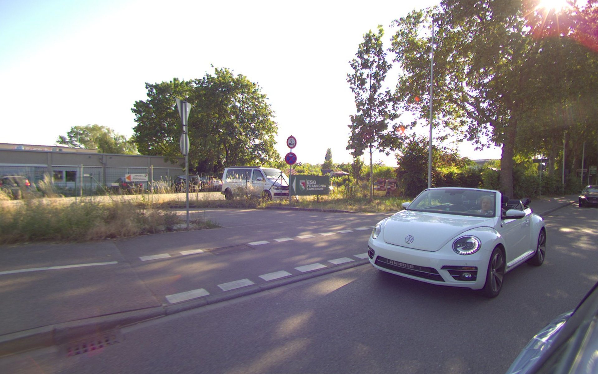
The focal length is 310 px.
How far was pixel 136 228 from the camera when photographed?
707 centimetres

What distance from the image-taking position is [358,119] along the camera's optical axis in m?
15.4

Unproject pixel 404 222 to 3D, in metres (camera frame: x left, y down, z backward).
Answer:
(-1.68, 0.58, -4.76)

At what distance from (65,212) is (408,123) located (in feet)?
46.7

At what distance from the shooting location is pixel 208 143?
3447cm

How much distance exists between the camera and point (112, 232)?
6770 millimetres

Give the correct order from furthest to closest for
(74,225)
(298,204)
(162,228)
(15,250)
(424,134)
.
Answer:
(424,134)
(298,204)
(162,228)
(74,225)
(15,250)

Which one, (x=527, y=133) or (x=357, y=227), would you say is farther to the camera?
(x=527, y=133)

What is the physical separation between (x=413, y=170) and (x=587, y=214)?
10.1 m

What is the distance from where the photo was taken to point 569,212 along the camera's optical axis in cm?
1541

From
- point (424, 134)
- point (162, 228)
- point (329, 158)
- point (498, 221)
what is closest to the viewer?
point (498, 221)

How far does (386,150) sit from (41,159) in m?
33.7

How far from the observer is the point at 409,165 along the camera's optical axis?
22.8 metres

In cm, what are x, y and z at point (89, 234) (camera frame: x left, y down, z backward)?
(418, 99, -628)

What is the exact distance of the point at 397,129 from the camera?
1550 centimetres

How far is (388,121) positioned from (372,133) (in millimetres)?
939

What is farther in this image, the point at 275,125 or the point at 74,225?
the point at 275,125

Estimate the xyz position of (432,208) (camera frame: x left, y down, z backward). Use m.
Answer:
(-2.33, 0.41, -5.25)

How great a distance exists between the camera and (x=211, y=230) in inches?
309

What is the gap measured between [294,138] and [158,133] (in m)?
38.9

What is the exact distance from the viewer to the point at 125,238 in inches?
259

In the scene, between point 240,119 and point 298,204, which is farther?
point 240,119

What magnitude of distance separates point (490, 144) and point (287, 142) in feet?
45.0
